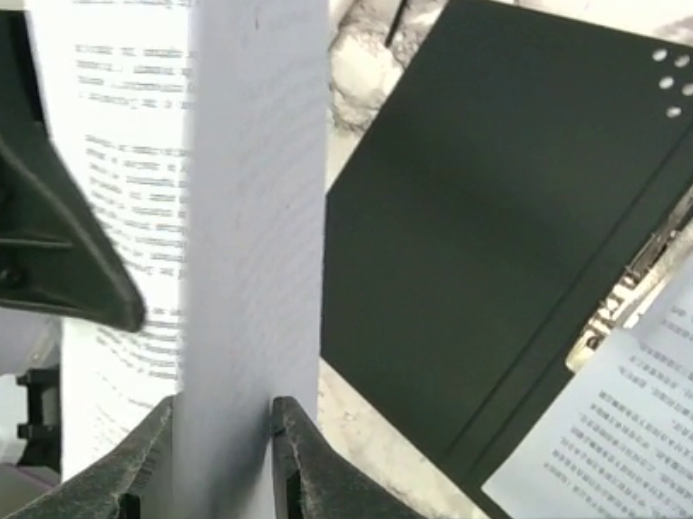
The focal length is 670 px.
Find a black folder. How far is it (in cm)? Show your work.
Pixel: (540, 142)
Edge pixels: (379, 408), (628, 35)
Span in the image = sqrt((628 - 379)**2 + (408 - 35)**2) = 448 px
Actual span ~ 30.4 cm
Depth = focal length * actual span / span in the image = 670 * 30.4 / 448 = 45.5 cm
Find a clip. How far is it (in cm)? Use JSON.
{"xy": [680, 236], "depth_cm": 36.4}
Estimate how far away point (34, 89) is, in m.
0.228
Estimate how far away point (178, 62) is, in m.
0.181
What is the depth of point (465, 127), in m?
0.510
